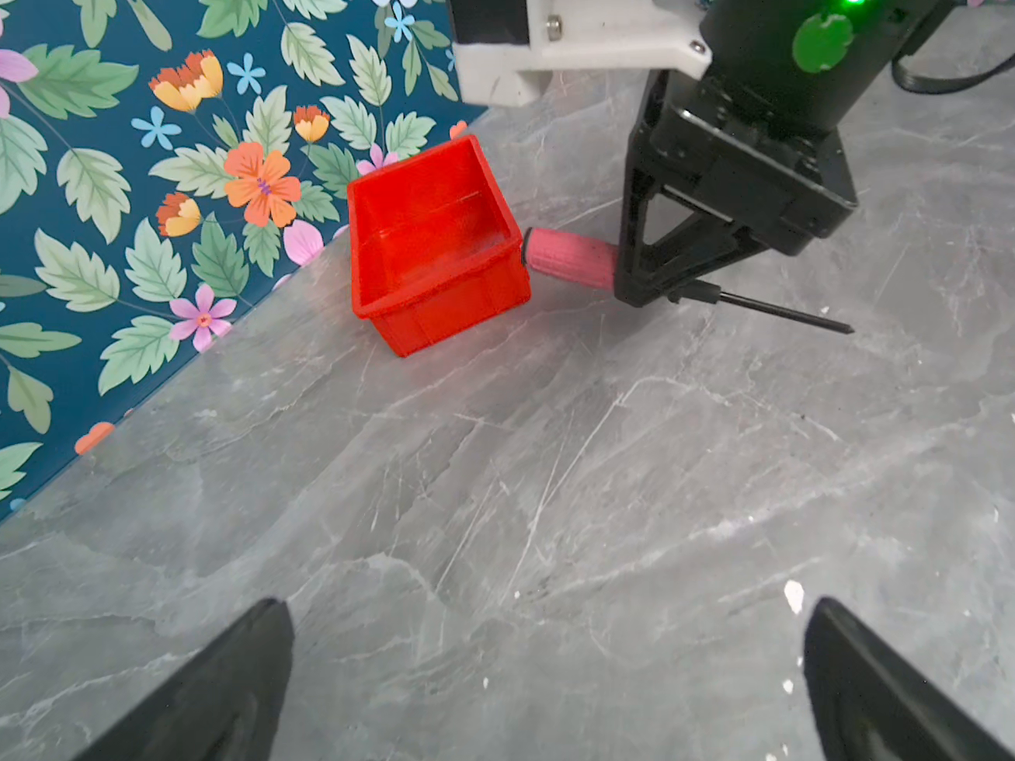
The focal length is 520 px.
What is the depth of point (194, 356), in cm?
51.9
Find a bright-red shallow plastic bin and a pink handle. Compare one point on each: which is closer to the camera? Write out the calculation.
Bright-red shallow plastic bin: at (437, 240), depth ≈ 51.4 cm
Pink handle: at (567, 256), depth ≈ 24.8 cm
Depths: 24.8 < 51.4
Closer to the camera: pink handle
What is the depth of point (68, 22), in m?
0.397
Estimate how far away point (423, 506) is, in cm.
33.0
